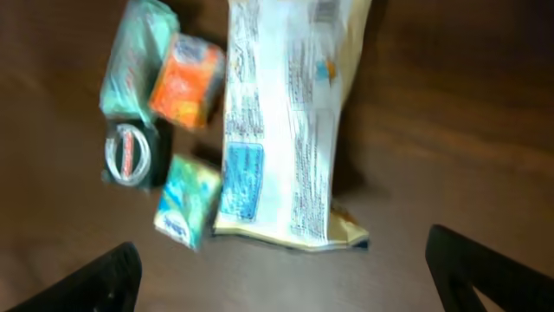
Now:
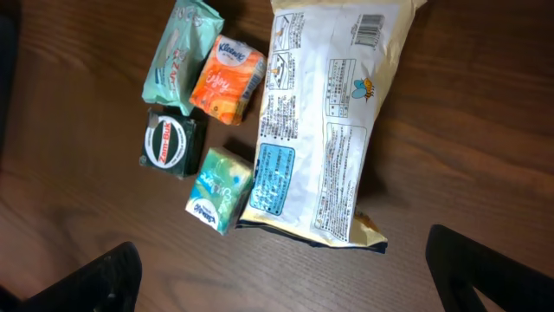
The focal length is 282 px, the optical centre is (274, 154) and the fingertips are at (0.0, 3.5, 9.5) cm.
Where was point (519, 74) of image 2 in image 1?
[483, 45]
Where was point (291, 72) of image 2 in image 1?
[250, 62]
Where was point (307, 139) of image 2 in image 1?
[274, 132]
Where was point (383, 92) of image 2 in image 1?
[349, 71]
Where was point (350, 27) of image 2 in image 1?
[305, 5]
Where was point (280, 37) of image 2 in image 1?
[236, 26]
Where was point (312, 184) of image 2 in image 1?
[284, 180]
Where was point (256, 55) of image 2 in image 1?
[214, 49]
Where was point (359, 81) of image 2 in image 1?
[321, 62]
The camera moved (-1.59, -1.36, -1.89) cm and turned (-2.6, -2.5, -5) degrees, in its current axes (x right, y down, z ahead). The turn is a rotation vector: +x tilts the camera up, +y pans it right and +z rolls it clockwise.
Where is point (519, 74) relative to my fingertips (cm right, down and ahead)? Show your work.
Same point in image 1: (483, 45)
Lens distortion: small
Without the rotation = (483, 45) rotated by (2.6, 2.5, 5) degrees = (517, 46)
Shift in y = 46 - 74 = -28 px
Pixels from centre = 46 - 154 = -108 px
Depth = (focal length * move down - pixels from centre * move ahead) / shift = (282 * (-1.36) - (-108) * (-1.89)) / (-28) = (-383.52 - 204.12) / (-28) = -587.64 / (-28) = 21.0 cm
Right of the camera ≈ 18.5 cm
Down from the camera ≈ -6.1 cm
Offset = (right, down, depth) - fingertips = (18.5, -6.1, 21.0) - (0.0, 3.5, 9.5) = (18.5, -9.6, 11.5) cm
Between the fingers? no
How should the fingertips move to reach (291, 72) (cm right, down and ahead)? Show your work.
Same point in image 1: (250, 62)
Lens distortion: small
Without the rotation = (250, 62) rotated by (2.6, 2.5, 5) degrees = (271, 47)
Shift in y = 47 - 72 = -25 px
Pixels from centre = 47 - 154 = -107 px
Depth = (focal length * move down - pixels from centre * move ahead) / shift = (282 * (-1.36) - (-107) * (-1.89)) / (-25) = (-383.52 - 202.23) / (-25) = -585.75 / (-25) = 23.4 cm
Right of the camera = (x - centre x) * depth / focal length = (291 - 274) * 23.4 / 282 = 1.4 cm
Down from the camera = (y - centre y) * depth / focal length = (72 - 154) * 23.4 / 282 = -6.8 cm
Offset = (right, down, depth) - fingertips = (1.4, -6.8, 23.4) - (0.0, 3.5, 9.5) = (1.4, -10.3, 13.9) cm
Between the fingers? no
